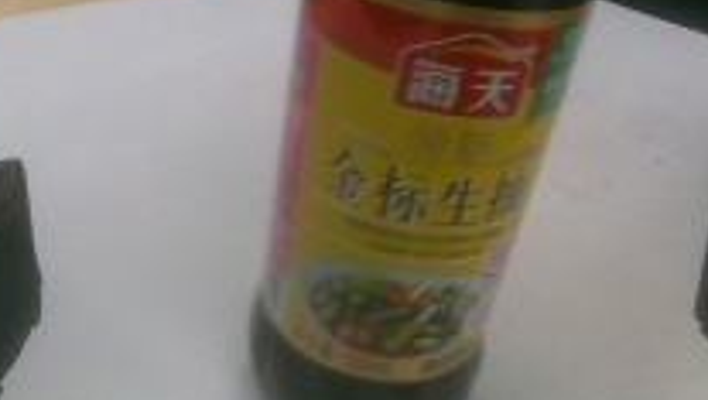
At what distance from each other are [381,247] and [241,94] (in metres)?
0.228

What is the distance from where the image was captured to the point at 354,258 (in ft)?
0.549

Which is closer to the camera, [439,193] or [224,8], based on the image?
[439,193]

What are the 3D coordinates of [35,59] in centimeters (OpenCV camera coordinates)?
(-16.5, -7.2, 36.7)

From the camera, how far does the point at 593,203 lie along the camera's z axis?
340 mm

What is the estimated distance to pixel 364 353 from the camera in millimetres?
182

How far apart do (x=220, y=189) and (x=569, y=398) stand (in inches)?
5.91

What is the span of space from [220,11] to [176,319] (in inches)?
10.69

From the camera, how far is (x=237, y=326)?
242mm

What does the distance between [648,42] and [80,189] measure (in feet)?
1.358

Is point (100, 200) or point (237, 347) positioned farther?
point (100, 200)

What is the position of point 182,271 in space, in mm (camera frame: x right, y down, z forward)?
(-60, 25, 258)

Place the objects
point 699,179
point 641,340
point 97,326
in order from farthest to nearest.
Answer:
point 699,179 > point 641,340 > point 97,326

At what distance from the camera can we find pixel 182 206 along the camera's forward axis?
289 millimetres

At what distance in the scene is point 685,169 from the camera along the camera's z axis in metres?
0.381

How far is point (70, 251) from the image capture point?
256 mm

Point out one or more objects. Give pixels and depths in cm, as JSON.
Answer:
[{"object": "bottle", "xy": [432, 94], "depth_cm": 14.2}]

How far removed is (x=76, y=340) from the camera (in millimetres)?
225
